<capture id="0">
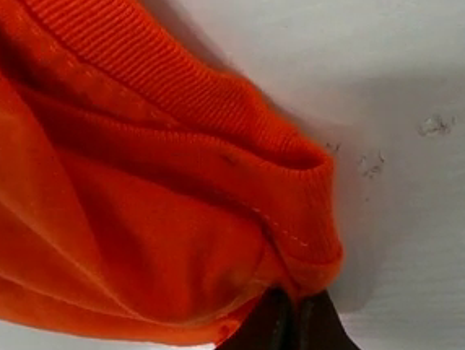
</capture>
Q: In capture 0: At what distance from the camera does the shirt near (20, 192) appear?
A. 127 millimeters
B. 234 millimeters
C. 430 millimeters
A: A
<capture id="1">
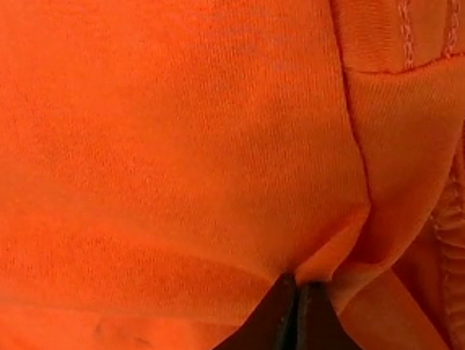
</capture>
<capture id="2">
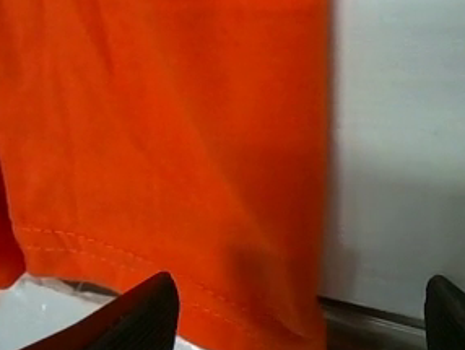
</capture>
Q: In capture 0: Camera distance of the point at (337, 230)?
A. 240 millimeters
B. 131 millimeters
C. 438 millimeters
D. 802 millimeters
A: B
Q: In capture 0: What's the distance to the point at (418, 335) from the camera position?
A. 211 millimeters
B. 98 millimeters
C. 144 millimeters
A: C
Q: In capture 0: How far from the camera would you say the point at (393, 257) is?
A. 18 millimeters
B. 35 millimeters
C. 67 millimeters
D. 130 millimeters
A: D
